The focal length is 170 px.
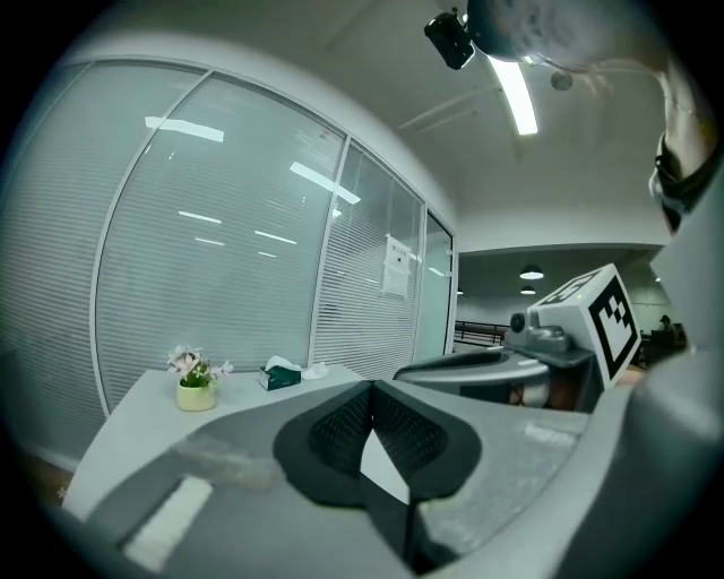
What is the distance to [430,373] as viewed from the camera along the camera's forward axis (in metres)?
0.104

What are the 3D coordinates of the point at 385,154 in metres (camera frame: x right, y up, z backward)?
(0.177, 1.240, -1.257)

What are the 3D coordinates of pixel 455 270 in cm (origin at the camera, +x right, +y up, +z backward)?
(127.2, 32.9, -223.5)

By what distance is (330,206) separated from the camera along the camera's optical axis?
0.943 metres

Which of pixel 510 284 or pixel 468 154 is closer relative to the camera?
pixel 468 154

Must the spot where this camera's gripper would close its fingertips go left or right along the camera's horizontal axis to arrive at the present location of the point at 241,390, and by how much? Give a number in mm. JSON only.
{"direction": "left", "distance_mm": 466}

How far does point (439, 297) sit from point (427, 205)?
1091 millimetres

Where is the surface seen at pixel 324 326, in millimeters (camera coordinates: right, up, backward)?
(-232, -182, -938)

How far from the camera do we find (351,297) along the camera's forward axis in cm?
106.0

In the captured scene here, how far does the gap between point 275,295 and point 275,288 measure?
0.107 ft

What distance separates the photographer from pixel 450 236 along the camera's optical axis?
224.1 cm

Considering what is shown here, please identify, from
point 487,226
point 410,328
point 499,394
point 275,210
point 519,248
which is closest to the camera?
point 499,394

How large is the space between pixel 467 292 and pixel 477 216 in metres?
2.835

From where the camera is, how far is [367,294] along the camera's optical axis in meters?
1.148

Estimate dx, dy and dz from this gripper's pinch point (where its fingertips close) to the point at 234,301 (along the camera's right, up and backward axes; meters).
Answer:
(-0.576, 0.022, -0.528)

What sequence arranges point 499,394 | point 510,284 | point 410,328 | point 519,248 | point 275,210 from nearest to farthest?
point 499,394 < point 275,210 < point 410,328 < point 519,248 < point 510,284

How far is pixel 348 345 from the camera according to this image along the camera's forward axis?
3.457ft

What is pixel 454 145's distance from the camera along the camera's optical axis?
1759mm

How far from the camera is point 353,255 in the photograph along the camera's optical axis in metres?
1.066

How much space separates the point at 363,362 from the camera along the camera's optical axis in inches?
44.63

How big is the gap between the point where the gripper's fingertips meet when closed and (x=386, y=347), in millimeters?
1249

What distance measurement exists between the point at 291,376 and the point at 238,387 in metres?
0.216

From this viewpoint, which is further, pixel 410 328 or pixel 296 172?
pixel 410 328

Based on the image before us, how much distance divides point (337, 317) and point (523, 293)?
16.638ft

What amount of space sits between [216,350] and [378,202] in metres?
1.353

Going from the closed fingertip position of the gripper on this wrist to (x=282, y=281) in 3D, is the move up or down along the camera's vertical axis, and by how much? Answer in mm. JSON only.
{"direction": "up", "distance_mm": 117}

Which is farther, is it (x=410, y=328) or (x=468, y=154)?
(x=468, y=154)
